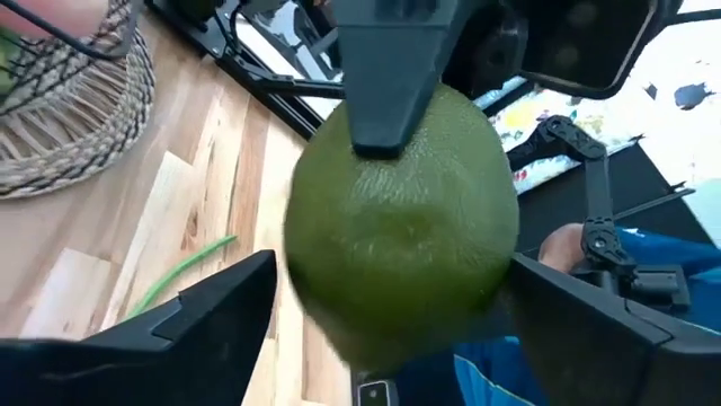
Tell me the distance from the viewpoint to the avocado at pixel (x=400, y=238). The distance from the camera to the avocado at pixel (x=400, y=238) comes out to 3.2 in.
depth from camera for the spot at (x=417, y=148) The camera depth at the spot at (x=417, y=148) is 3.3 in.
Looking at this photo, what's the depth of the spot at (x=70, y=250)? The photo places the spot at (x=70, y=250) at a depth of 10.9 in.
What distance separates the spot at (x=406, y=146) from the camera? Along the camera's viewing axis, the spot at (x=406, y=146) is 3.3 in out.
Has the spot at (x=293, y=333) got more than 20 in of space between it and the camera? No
What is the depth value of the spot at (x=33, y=283)? Relative to the camera, the spot at (x=33, y=283) sits at a depth of 9.8 in.
